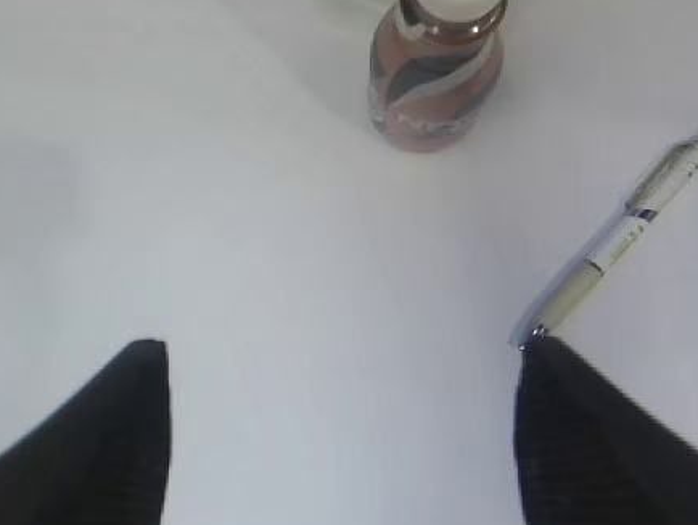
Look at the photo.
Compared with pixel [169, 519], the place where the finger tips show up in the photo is higher.
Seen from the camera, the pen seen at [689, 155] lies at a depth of 39.2cm.
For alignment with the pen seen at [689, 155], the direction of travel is right.
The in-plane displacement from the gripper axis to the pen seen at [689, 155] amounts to 17.4cm to the right and 5.4cm down.
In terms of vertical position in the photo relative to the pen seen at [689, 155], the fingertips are further down.
